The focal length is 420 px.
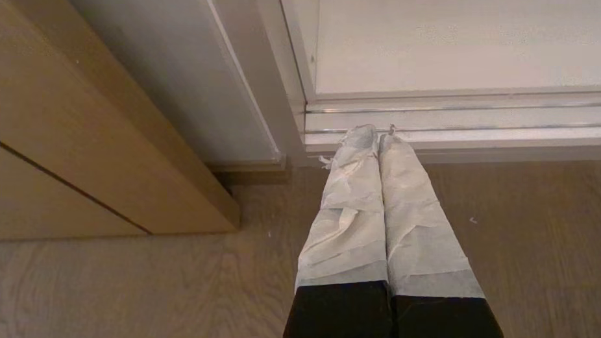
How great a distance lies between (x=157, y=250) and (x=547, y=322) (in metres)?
0.632

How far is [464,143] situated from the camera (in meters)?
0.685

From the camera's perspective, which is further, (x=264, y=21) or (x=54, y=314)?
(x=54, y=314)

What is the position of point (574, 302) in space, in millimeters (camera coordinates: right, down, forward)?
(412, 202, 605)

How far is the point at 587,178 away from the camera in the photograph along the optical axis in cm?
67.8

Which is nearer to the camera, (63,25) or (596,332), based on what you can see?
(63,25)

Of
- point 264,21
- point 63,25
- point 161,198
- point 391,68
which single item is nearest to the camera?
point 63,25

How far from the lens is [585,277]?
24.30 inches

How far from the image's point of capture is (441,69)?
722 mm

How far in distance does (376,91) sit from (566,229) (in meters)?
0.384

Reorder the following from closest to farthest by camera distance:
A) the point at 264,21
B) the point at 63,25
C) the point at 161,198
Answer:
the point at 63,25 < the point at 264,21 < the point at 161,198

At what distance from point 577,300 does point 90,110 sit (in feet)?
2.255

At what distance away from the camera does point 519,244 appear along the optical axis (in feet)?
2.134

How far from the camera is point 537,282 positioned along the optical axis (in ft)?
2.048

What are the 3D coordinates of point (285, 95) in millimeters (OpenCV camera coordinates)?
(-18, -100, 568)

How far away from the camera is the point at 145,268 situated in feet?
2.419

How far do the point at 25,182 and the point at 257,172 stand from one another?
13.06 inches

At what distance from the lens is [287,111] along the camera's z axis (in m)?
0.606

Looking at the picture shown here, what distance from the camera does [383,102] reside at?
2.339ft

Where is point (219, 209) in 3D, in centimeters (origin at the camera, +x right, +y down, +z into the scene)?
(-11.6, 5.8, 63.1)

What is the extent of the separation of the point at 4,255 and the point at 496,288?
833 mm

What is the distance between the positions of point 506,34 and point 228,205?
22.67 inches
